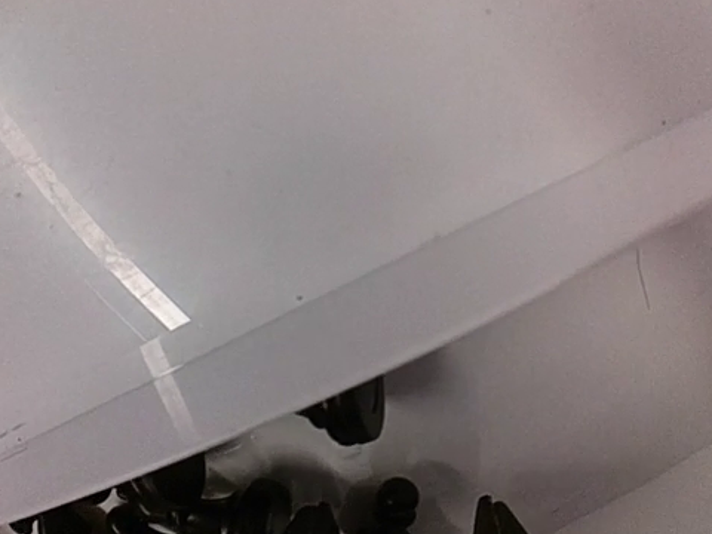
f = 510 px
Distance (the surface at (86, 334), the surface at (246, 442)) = 3.7 cm
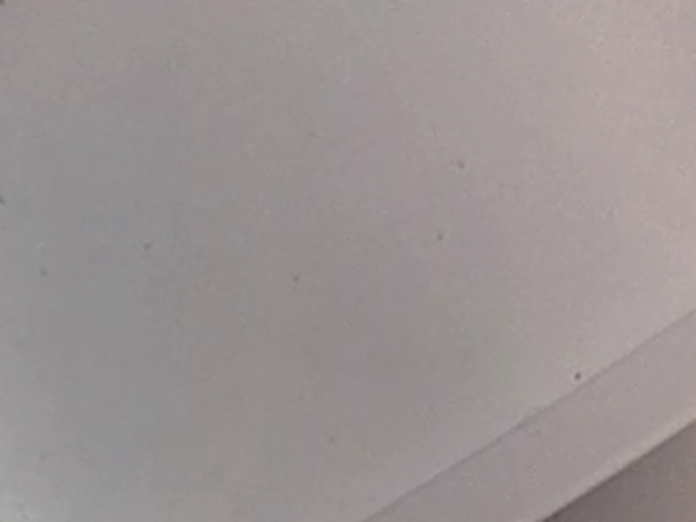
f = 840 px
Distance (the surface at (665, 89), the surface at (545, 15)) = 1.8 cm
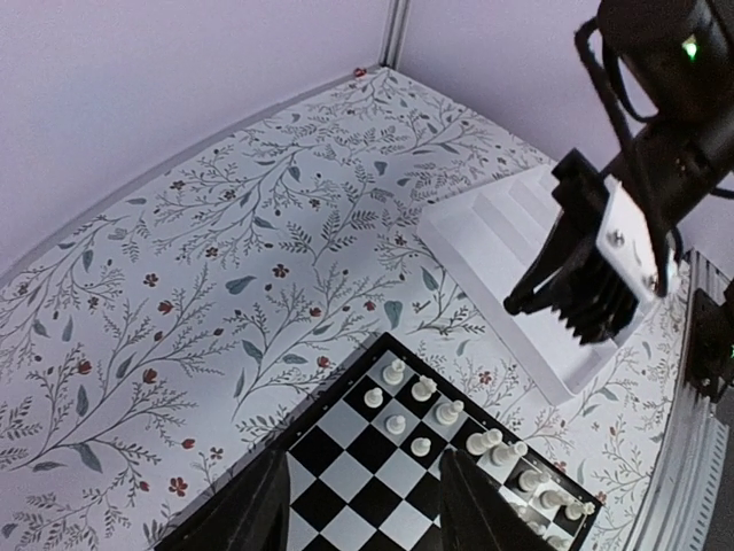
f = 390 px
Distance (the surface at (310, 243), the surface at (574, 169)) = 29.8 cm
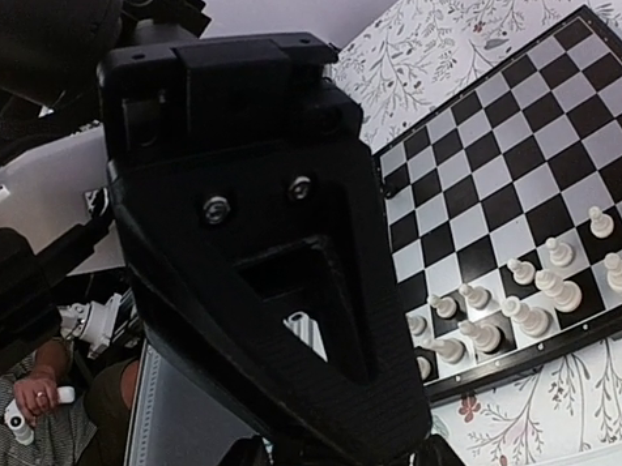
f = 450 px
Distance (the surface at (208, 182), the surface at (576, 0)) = 43.2 cm
